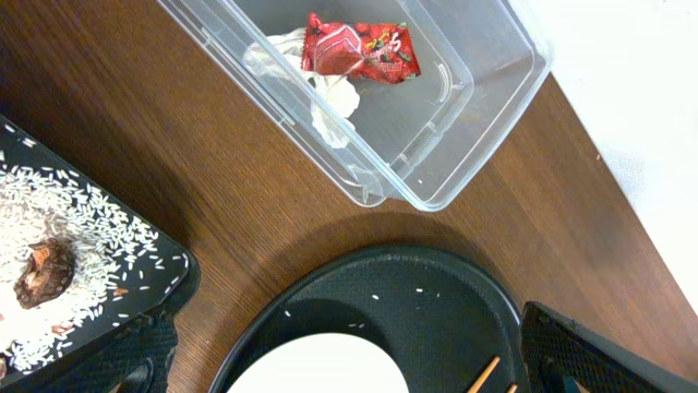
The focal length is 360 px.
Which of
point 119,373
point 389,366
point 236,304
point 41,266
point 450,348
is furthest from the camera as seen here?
point 450,348

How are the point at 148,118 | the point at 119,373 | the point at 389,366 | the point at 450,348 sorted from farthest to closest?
the point at 450,348 > the point at 389,366 > the point at 148,118 > the point at 119,373

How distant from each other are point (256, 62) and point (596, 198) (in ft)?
1.50

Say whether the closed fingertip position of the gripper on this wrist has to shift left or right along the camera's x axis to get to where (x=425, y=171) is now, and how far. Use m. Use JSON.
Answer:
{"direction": "right", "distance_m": 0.066}

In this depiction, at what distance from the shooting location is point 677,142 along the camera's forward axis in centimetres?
38.6

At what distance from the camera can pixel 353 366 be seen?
330mm

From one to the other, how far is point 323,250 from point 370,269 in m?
0.05

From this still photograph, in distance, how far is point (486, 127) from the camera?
0.940ft

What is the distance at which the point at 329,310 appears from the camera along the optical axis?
12.91 inches

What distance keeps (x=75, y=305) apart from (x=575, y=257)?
0.53 m

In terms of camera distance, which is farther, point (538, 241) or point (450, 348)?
point (538, 241)

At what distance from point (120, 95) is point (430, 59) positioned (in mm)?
284

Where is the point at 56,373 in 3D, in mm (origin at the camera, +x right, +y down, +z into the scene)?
(-51, 31, 61)

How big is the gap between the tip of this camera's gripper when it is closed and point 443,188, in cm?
18.4

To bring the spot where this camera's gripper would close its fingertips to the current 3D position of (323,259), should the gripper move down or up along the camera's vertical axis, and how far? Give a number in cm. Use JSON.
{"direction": "down", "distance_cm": 2.4}

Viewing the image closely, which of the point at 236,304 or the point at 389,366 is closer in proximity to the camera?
the point at 236,304

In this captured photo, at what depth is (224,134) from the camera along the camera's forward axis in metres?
0.29

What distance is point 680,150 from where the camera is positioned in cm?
39.0

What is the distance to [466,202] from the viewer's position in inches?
15.37

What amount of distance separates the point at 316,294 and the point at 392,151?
155mm

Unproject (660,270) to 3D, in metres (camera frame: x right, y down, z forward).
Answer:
(0.463, 0.109, 0.523)

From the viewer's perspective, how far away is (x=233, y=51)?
290 millimetres

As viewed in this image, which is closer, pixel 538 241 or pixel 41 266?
pixel 41 266

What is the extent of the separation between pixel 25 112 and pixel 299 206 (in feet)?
0.68

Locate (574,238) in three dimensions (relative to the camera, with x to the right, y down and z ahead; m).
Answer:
(0.290, 0.053, 0.456)

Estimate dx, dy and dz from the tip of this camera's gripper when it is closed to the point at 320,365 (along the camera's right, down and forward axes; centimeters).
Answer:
(-2.7, 11.8, 22.4)

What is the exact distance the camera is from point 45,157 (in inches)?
9.61
